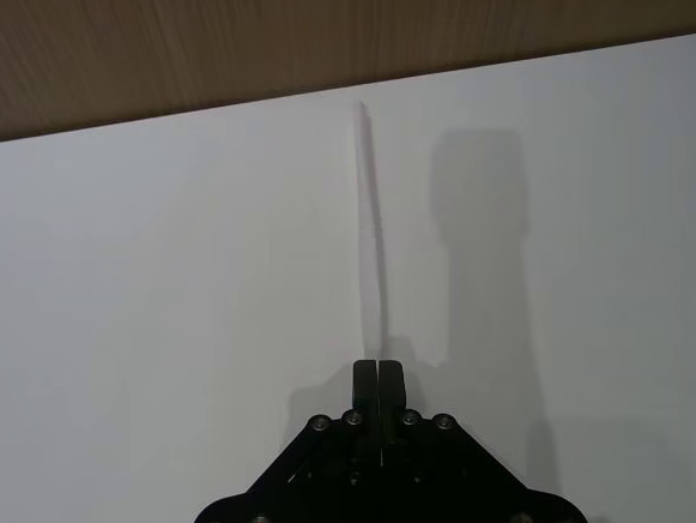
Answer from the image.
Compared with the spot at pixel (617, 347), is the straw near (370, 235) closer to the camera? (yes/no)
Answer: No.
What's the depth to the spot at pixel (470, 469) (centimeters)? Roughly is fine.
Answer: 13 cm.
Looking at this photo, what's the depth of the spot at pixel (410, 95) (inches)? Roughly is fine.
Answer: 12 in.
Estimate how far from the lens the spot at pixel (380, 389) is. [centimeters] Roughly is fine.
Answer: 16 cm.
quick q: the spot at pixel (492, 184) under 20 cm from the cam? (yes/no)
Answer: No.
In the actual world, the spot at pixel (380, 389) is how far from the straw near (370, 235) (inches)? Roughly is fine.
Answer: 4 in.
